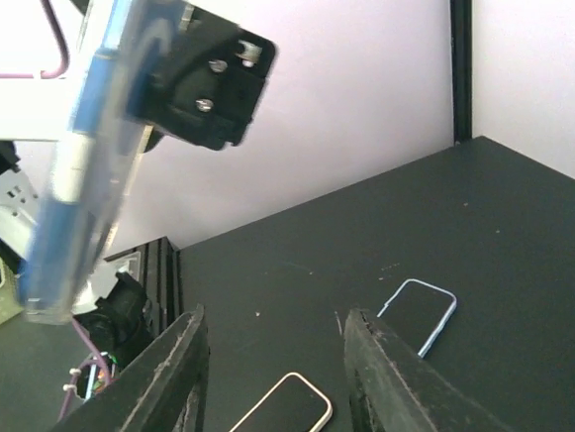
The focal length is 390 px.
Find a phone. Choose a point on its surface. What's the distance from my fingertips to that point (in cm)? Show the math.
Where the fingertips would meet: pixel (277, 330), depth ≈ 9.6 cm
Phone: pixel (421, 307), depth ≈ 52.7 cm
Ahead = object depth − fingertip depth = 52.7 − 9.6 = 43.1 cm
Right of the fingertips ≈ 20.9 cm
Down from the fingertips ≈ 12.0 cm
Total distance = √(ahead² + right² + down²) = √(43.1² + 20.9² + 12.0²) = 49.4 cm
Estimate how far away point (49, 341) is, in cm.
69.2
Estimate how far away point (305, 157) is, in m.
0.836
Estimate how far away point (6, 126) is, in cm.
35.2
